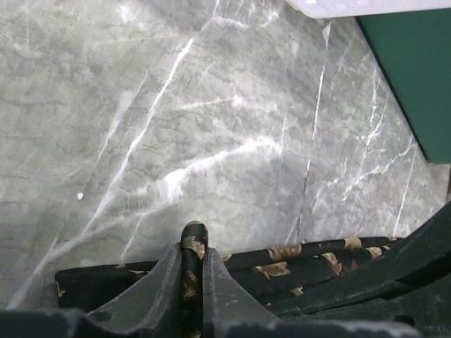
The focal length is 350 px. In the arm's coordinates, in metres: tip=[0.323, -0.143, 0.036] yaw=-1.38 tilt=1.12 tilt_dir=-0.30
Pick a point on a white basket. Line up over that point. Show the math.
White basket: pixel (325, 12)
Spot straight below the gripper: (162, 251)
Error right in the image ≈ 0.100 m
Error up in the image ≈ 0.150 m
Image right, in the arm's axes = (cos(yaw), sin(yaw)) = (cos(-1.38), sin(-1.38)) = (0.190, -0.982)
Image up, in the arm's axes = (-sin(yaw), cos(yaw)) = (0.982, 0.190)
Move = error right * image right + error up * image up = 0.100 * (0.190, -0.982) + 0.150 * (0.982, 0.190) = (0.166, -0.070) m
Target = tip + move = (0.323, -0.143) + (0.166, -0.070) = (0.489, -0.213) m
Length of the move = sqrt(0.166^2 + (-0.070)^2) = 0.180 m
Lined up to begin with (within 0.02 m)? 0.180 >= 0.02, so no
